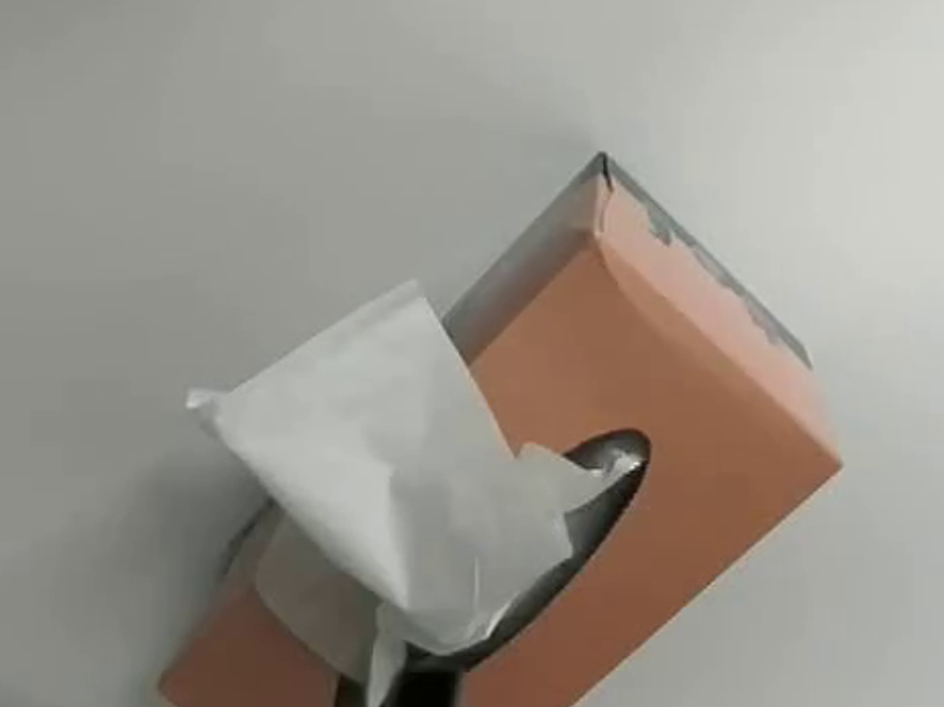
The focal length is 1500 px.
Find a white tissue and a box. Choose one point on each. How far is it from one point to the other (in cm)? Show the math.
White tissue: at (416, 540), depth ≈ 44.2 cm
Box: at (616, 337), depth ≈ 48.1 cm
Difference across the image ≈ 8.9 cm
Depth difference = 48.1 − 44.2 = 3.9 cm
Straight-line distance = √(difference across the image² + depth difference²) = √(8.9² + 3.9²) = 9.7 cm
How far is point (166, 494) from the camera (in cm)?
64.6
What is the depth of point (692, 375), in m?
0.487
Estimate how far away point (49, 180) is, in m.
0.585
